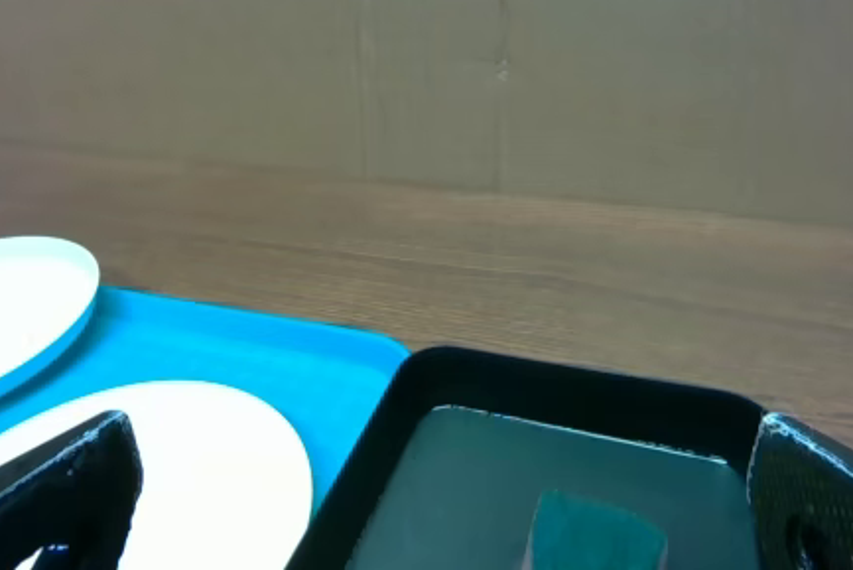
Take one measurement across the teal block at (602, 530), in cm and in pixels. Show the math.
Actual size ≈ 5.3 cm
Endpoints: (532, 530), (660, 530)
Size in the image = 660 - 532 = 128 px
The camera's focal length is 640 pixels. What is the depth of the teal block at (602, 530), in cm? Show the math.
Depth = focal length × actual size / size in the image = 640 × 5.3 / 128 = 26.5 cm
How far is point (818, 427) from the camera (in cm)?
34.8
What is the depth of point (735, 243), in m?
0.54
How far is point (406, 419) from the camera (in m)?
0.34
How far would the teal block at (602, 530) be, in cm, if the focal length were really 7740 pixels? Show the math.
Depth = focal length × actual size / size in the image = 7740 × 5.3 / 128 = 320.5 cm
